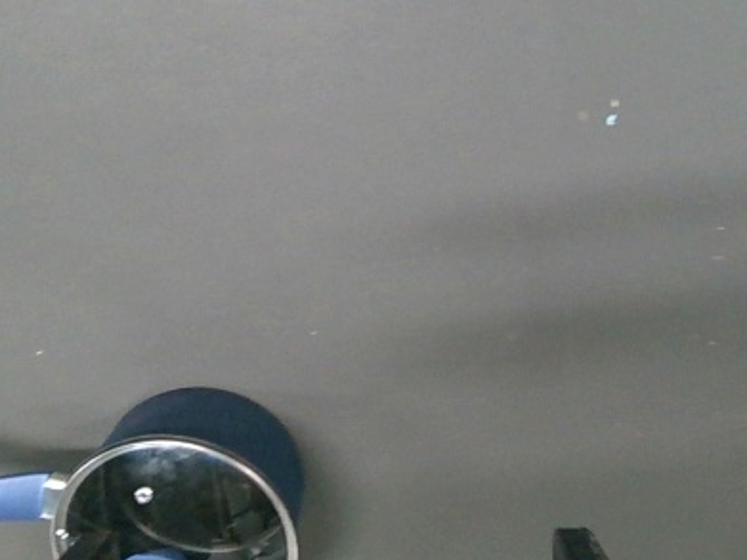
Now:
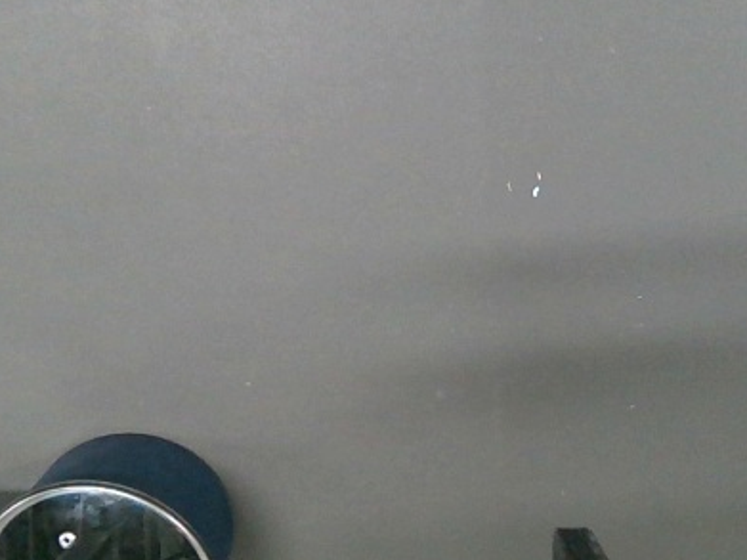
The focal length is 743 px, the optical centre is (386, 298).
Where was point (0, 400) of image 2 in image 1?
[65, 358]
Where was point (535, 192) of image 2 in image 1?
[611, 120]
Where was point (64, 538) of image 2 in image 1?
[140, 493]
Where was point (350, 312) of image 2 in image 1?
[418, 255]
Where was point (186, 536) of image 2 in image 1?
[261, 487]
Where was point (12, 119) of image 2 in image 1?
[61, 66]
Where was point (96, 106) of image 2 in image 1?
[147, 48]
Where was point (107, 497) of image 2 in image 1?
[182, 451]
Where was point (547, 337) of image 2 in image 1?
[624, 273]
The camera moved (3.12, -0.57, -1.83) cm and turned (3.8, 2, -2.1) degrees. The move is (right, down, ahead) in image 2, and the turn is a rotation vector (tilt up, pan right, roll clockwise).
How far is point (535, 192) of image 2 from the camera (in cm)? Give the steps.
In image 1: (611, 120)
Lens distortion: small
Without the rotation = (611, 120) rotated by (-3.8, -2, 2.1) degrees = (586, 181)
Parallax in x = 586 - 535 = 51 px
Pixels from centre = 586 - 386 = 200 px
Depth = (focal length × move right - pixels from centre × move ahead) / parallax = (743 × 3.12 - 200 × (-1.83)) / 51 = (2318.16 - (-366)) / 51 = 2684.16 / 51 = 52.6 cm
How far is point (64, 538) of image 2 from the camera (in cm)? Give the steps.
In image 1: (140, 493)
Lens distortion: small
Without the rotation = (140, 493) rotated by (-3.8, -2, 2.1) degrees = (98, 540)
Parallax in x = 98 - 64 = 34 px
Pixels from centre = 98 - 386 = -288 px
Depth = (focal length × move right - pixels from centre × move ahead) / parallax = (743 × 3.12 - (-288) × (-1.83)) / 34 = (2318.16 - 527.04) / 34 = 1791.12 / 34 = 52.7 cm
